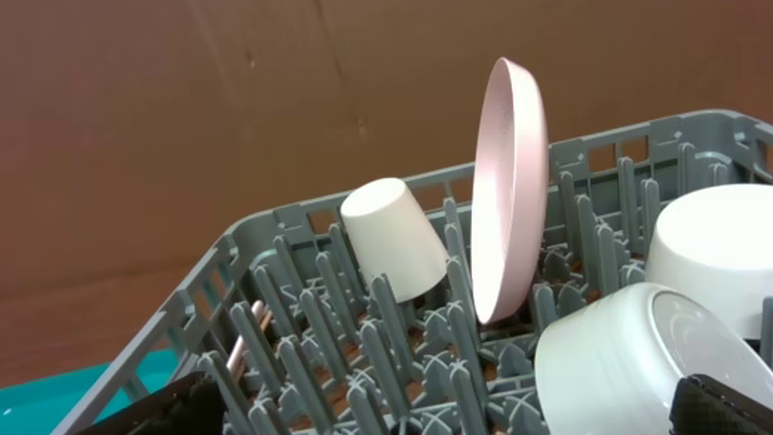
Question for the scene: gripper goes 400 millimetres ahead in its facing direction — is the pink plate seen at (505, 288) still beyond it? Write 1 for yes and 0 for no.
0
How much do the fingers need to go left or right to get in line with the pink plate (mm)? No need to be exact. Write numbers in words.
thirty-two millimetres to the right
